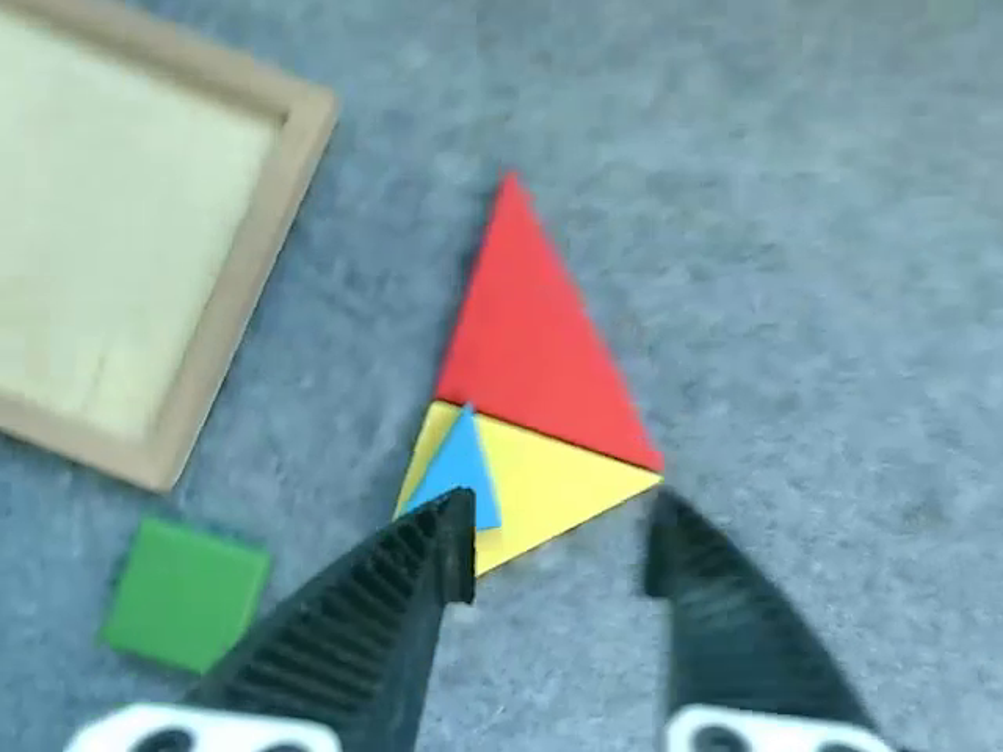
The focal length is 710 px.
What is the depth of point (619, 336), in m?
0.206
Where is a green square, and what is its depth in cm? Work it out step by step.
Location: (190, 588)
Edges: (165, 662), (206, 534)
Span in the image = √((206 - 165)² + (662 - 534)²) = 134 px
True span ≈ 3.4 cm
Distance = focal length × true span / span in the image = 710 × 3.4 / 134 = 18.0 cm
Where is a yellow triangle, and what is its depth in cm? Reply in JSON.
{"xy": [555, 484], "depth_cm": 19.3}
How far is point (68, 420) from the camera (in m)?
0.189
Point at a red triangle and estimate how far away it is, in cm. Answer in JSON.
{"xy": [527, 359], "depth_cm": 19.6}
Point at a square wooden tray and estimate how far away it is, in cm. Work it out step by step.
Location: (137, 249)
Edges: (11, 435), (181, 30)
Span in the image = √((181 - 11)² + (435 - 30)²) = 439 px
True span ≈ 11.9 cm
Distance = focal length × true span / span in the image = 710 × 11.9 / 439 = 19.2 cm
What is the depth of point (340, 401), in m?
0.199
